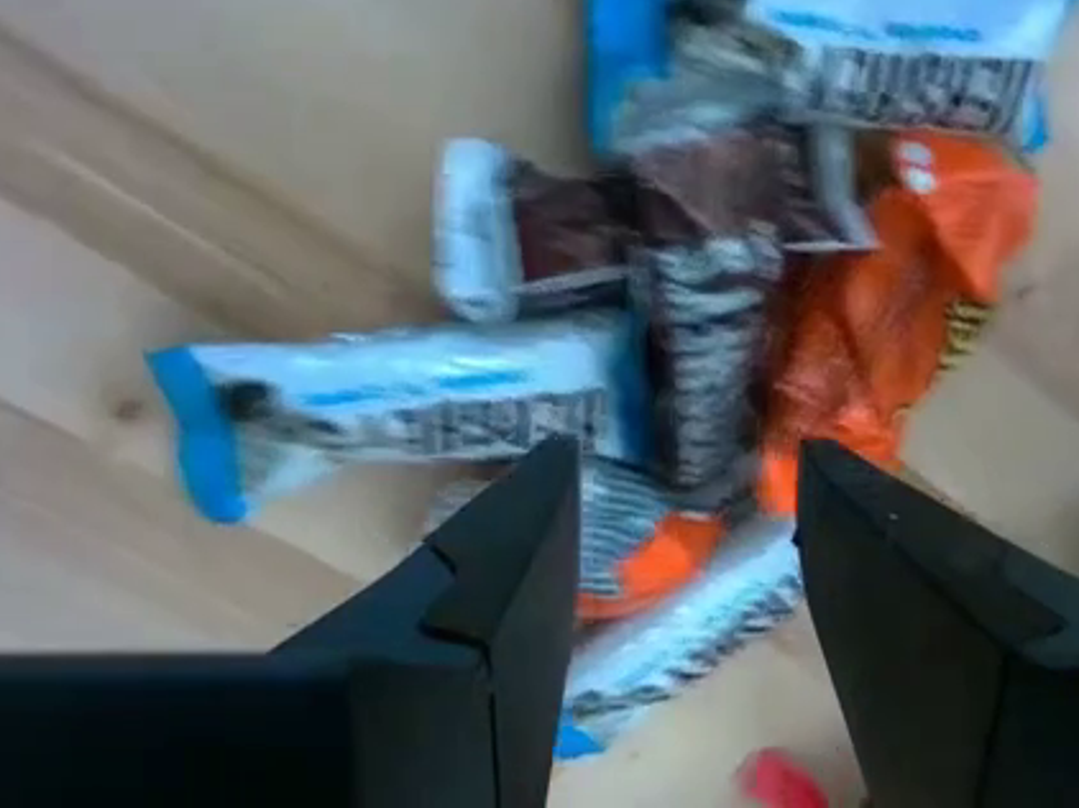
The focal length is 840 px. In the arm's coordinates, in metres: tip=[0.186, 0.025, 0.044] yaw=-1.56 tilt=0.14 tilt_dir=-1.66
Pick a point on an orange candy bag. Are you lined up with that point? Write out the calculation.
Orange candy bag: at (885, 310)
Where the gripper would land: (662, 372)
Error right in the picture ≈ 0.043 m
Error up in the picture ≈ 0.008 m
Picture right, in the arm's axes = (cos(yaw), sin(yaw)) = (cos(-1.56), sin(-1.56)) = (0.011, -1.000)
Picture up, in the arm's axes = (-sin(yaw), cos(yaw)) = (1.000, 0.011)
Move = error right * picture right + error up * picture up = 0.043 * (0.011, -1.000) + 0.008 * (1.000, 0.011) = (0.008, -0.043) m
New position = tip + move = (0.186, 0.025) + (0.008, -0.043) = (0.194, -0.018) m
Distance to move = sqrt(0.008^2 + (-0.043)^2) = 0.044 m
Lined up (within 0.02 m)? 0.044 >= 0.02, so no
